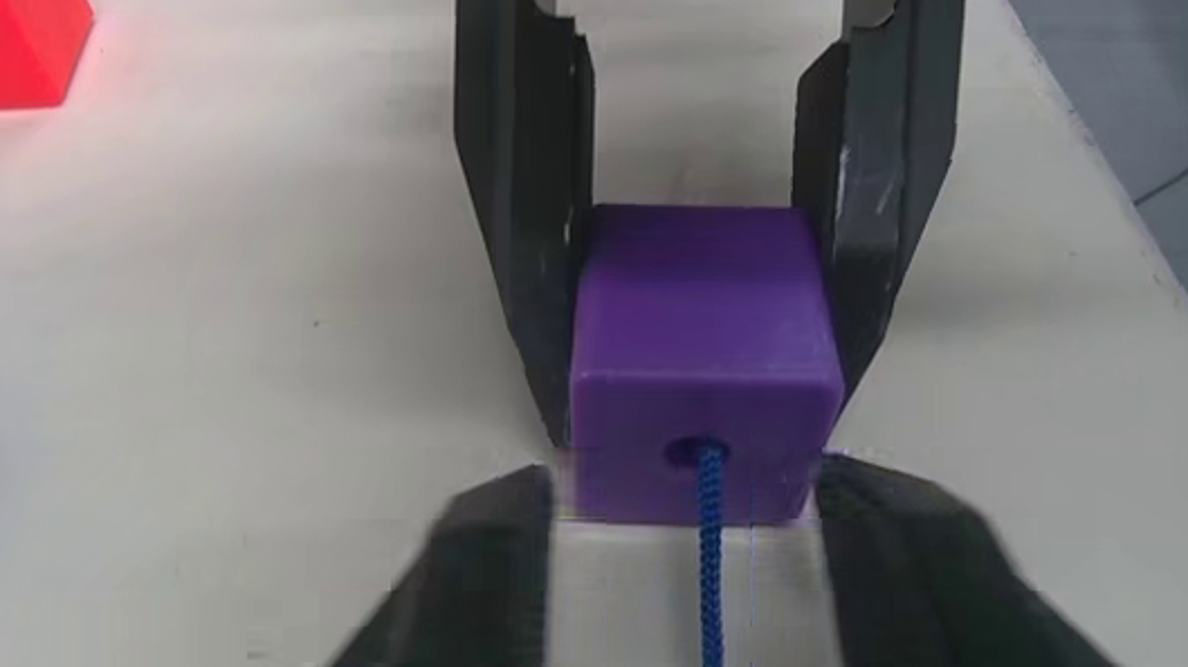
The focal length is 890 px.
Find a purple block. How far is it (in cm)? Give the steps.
Pixel: (704, 322)
Endpoints: (573, 364), (838, 364)
Size in pixels = 838 − 573 = 265 px
Actual size ≈ 2.8 cm
Distance from the camera = focal length × actual size ÷ size in pixels = 890 × 2.8 ÷ 265 = 9.4 cm
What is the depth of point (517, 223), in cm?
10.1
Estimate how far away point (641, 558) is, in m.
0.111
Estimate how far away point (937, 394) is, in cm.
12.6
